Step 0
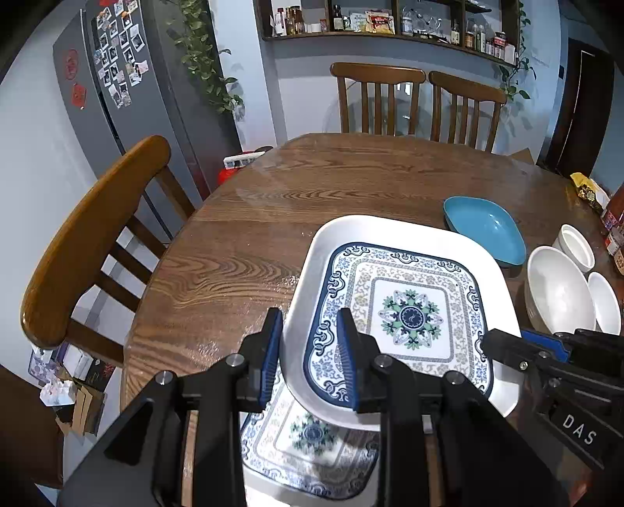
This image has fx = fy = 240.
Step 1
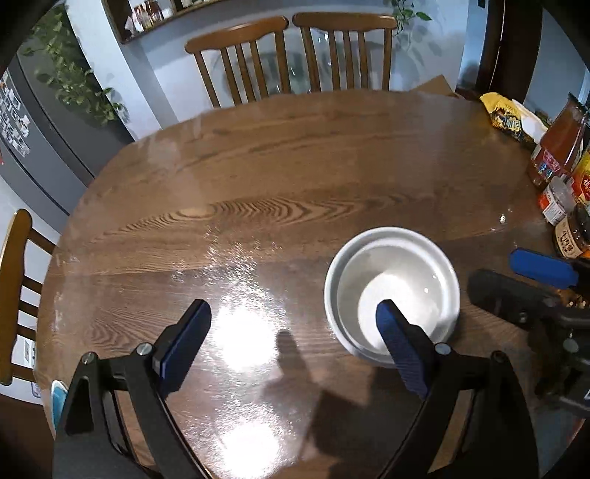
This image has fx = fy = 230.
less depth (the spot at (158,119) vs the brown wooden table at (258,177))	brown wooden table at (258,177)
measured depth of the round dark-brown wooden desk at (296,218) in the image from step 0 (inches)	12.9
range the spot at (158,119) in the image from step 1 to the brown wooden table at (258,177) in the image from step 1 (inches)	44.2
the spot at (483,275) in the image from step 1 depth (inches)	6.3
